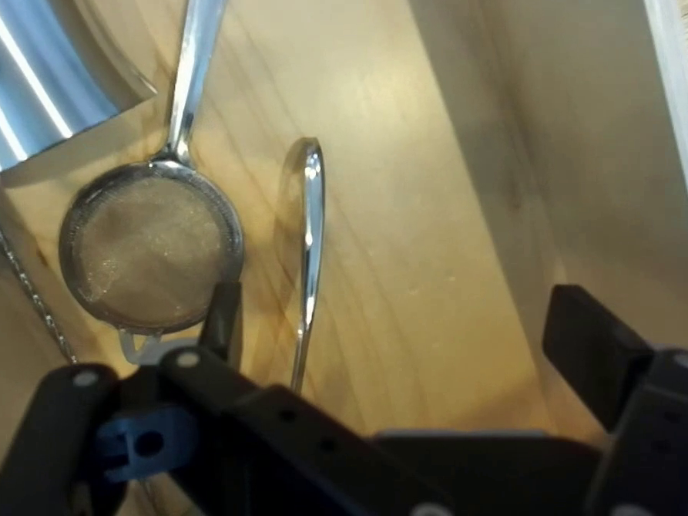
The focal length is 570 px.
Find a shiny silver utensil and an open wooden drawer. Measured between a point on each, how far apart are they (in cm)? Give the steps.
Shiny silver utensil: pixel (312, 247), depth ≈ 26.0 cm
Open wooden drawer: pixel (684, 154), depth ≈ 19.7 cm
Gap in the image plane ≈ 13.1 cm
Depth gap = 26.0 - 19.7 = 6.3 cm
Straight-line distance = √(gap in the image plane² + depth gap²) = √(13.1² + 6.3²) = 14.5 cm
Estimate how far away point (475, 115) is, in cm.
26.7
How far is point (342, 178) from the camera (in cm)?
25.9
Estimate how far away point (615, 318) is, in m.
0.134
